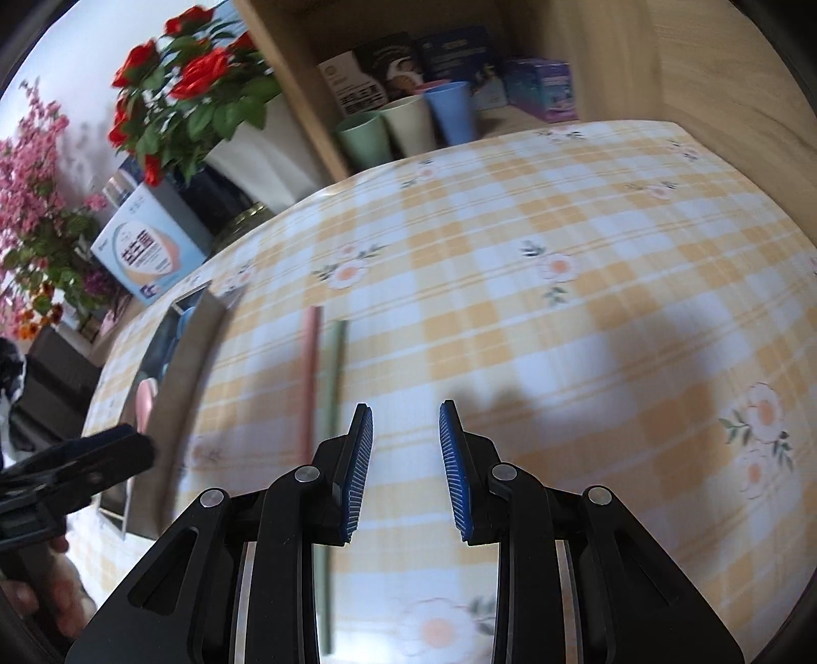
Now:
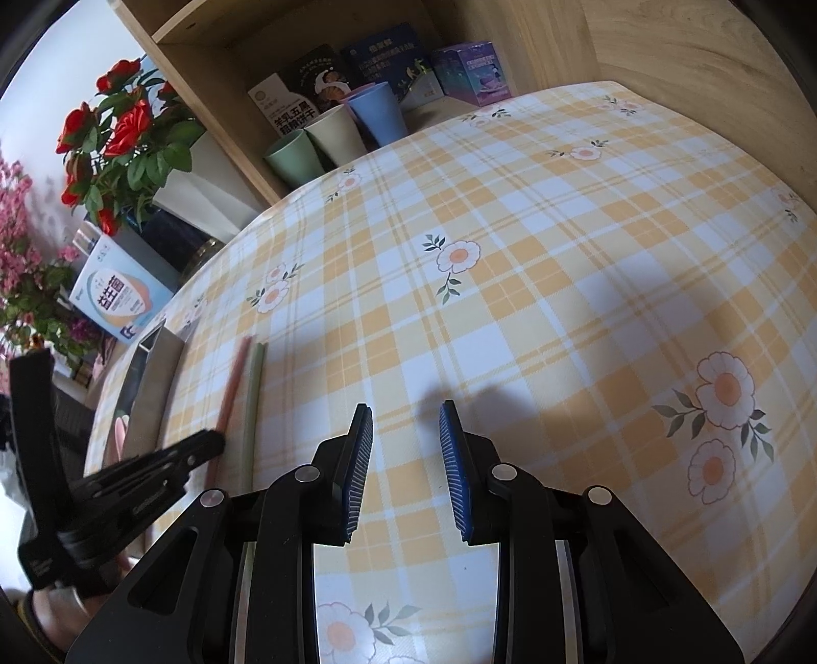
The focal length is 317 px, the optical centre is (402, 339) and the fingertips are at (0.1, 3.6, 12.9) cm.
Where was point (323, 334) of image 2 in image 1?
[420, 320]
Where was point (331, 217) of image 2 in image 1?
[410, 204]
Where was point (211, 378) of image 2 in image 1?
[269, 350]
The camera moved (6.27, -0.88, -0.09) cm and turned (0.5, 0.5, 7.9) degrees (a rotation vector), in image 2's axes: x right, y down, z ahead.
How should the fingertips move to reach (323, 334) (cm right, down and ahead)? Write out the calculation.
Same point in image 1: (420, 320)
Lens distortion: small
With the camera's turn undone = (420, 320) rotated by (-0.5, -0.5, -7.9) degrees = (415, 321)
Parallax in x = 415 - 323 = 92 px
Pixels from centre = 415 - 402 = 13 px
Depth = (focal length × move right - pixels from centre × move ahead) / parallax = (317 × 6.27 - 13 × (-0.09)) / 92 = (1987.59 - (-1.17)) / 92 = 1988.76 / 92 = 21.6 cm
Right of the camera = (x - centre x) × depth / focal length = (323 - 402) × 21.6 / 317 = -5.4 cm
Down from the camera = (y - centre y) × depth / focal length = (334 - 339) × 21.6 / 317 = -0.3 cm
From the fingertips = (right, down, depth) - fingertips = (-5.4, -0.3, 21.6) - (0.1, 3.6, 12.9) = (-5.5, -3.9, 8.7) cm
Would closing now pinch that exact spot? no
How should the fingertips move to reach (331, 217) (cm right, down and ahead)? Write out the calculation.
Same point in image 1: (410, 204)
Lens distortion: too large to triangulate
Estimated depth ≈ 31.5 cm
Right of the camera ≈ -7.7 cm
Down from the camera ≈ -13.1 cm
From the fingertips = (right, down, depth) - fingertips = (-7.7, -13.1, 31.5) - (0.1, 3.6, 12.9) = (-7.8, -16.7, 18.6) cm
Would closing now pinch that exact spot? no
